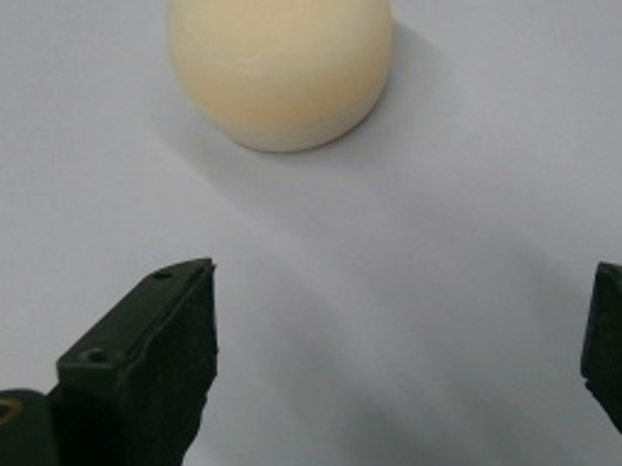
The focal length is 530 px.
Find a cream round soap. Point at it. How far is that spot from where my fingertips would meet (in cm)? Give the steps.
Where the fingertips would meet: pixel (389, 281), depth ≈ 11.2 cm
Cream round soap: pixel (279, 20), depth ≈ 13.7 cm
Forward = object depth - fingertip depth = 13.7 - 11.2 = 2.5 cm
Right of the fingertips ≈ -2.7 cm
Down from the fingertips ≈ -6.6 cm
Straight-line distance = sqrt(forward^2 + right^2 + down^2) = sqrt(2.5^2 + (-2.7)^2 + (-6.6)^2) = 7.6 cm
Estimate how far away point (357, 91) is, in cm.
14.8
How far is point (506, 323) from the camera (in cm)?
13.7
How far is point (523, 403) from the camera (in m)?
0.129
